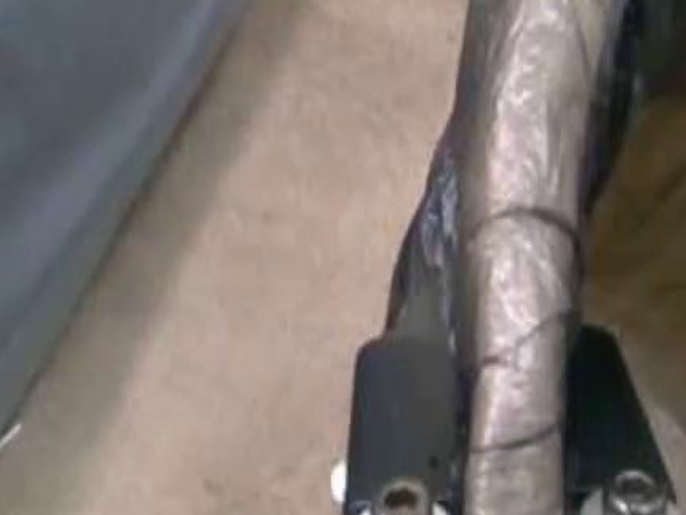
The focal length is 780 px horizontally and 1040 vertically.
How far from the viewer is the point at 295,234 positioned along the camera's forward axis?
29.33 inches

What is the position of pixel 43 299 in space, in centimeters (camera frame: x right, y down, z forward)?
(-20.8, 2.3, 56.8)

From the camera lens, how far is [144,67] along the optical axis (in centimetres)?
61.6

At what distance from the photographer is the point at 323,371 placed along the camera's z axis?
64.8 centimetres

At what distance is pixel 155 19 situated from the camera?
2.044 feet

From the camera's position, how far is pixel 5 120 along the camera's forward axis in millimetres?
470

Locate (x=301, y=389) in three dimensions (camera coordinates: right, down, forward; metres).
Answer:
(-0.032, 0.081, 0.639)

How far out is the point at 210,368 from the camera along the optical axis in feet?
2.146

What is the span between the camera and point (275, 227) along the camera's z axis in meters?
0.748

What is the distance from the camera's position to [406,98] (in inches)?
33.90

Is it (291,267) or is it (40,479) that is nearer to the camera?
(40,479)

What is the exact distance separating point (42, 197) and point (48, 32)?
7.7 centimetres

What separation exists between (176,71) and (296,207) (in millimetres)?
156

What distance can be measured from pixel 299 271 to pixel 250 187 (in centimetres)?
10.3

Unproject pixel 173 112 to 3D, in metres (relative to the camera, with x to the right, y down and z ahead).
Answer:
(-0.142, -0.092, 0.685)

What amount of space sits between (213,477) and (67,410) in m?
0.136

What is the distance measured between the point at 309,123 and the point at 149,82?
24.0 centimetres

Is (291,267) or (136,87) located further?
(291,267)

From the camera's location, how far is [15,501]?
1.982 feet

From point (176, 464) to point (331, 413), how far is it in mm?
123

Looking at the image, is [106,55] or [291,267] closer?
[106,55]
